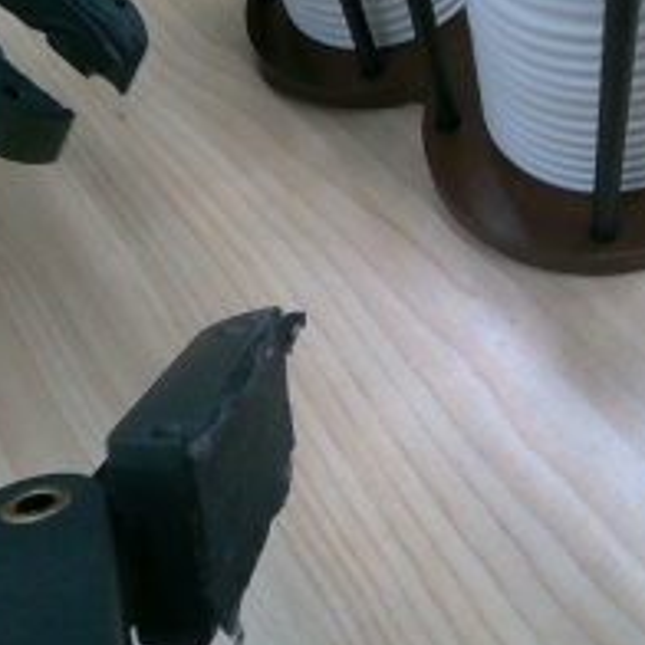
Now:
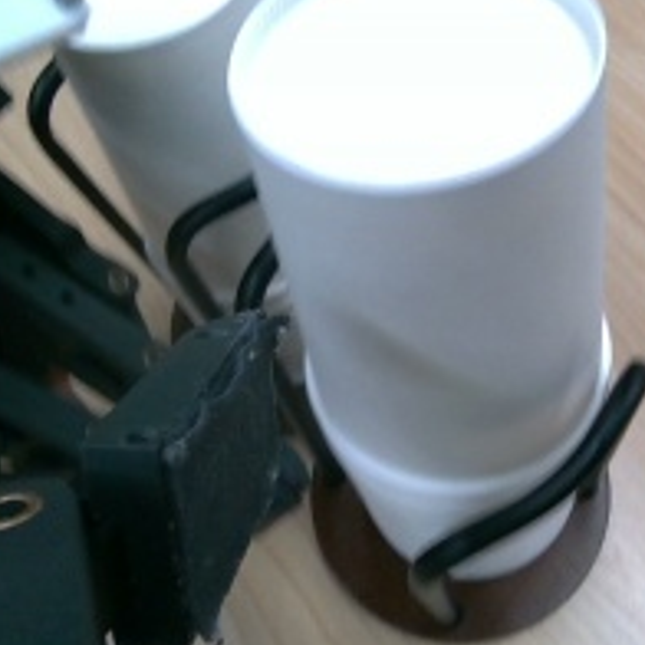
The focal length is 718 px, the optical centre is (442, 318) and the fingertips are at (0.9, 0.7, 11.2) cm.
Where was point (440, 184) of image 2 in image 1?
out of view
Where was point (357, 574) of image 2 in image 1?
[494, 222]
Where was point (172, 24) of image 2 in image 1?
out of view
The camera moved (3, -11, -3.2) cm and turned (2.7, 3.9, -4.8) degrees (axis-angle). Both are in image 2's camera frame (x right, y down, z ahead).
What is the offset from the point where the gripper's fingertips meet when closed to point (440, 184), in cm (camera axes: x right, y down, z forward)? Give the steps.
Match in image 1: out of view, so can't triangulate
Depth by eye ≈ 10.5 cm
Right of the camera = (x - centre x) * depth / focal length = (440 - 442) * 10.5 / 718 = 0.0 cm
Down from the camera = (y - centre y) * depth / focal length = (184 - 318) * 10.5 / 718 = -2.0 cm
From the fingertips = (right, down, depth) - fingertips = (0.0, -2.0, 10.5) - (0.9, 0.7, 11.2) = (-0.9, -2.7, -0.7) cm
If I closed now, would that point be between the fingertips? no
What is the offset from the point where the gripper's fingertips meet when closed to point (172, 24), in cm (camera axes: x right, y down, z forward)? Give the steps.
Match in image 1: out of view, so can't triangulate
Depth by eye ≈ 16.2 cm
Right of the camera = (x - centre x) * depth / focal length = (172 - 442) * 16.2 / 718 = -6.1 cm
Down from the camera = (y - centre y) * depth / focal length = (24 - 318) * 16.2 / 718 = -6.6 cm
From the fingertips = (right, down, depth) - fingertips = (-6.1, -6.6, 16.2) - (0.9, 0.7, 11.2) = (-7.0, -7.3, 5.0) cm
If I closed now, would that point be between the fingertips? no
